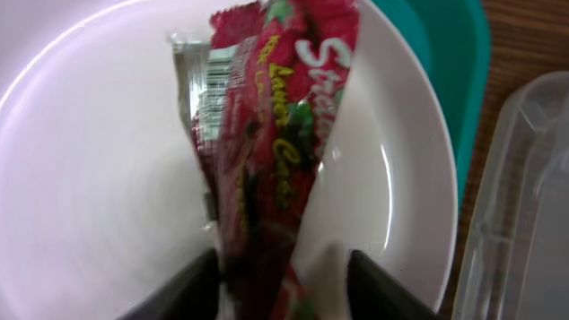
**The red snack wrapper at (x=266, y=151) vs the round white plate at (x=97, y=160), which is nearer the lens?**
The red snack wrapper.

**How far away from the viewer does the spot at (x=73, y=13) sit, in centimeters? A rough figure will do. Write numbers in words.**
Eleven centimetres.

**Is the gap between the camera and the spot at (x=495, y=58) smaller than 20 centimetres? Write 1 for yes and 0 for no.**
1

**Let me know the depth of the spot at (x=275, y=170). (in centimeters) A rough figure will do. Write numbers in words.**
Eight centimetres.

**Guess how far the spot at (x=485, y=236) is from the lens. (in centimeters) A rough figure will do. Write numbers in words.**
Twelve centimetres.

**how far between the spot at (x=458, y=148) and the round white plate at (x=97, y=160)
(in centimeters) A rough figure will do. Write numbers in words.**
Fourteen centimetres.

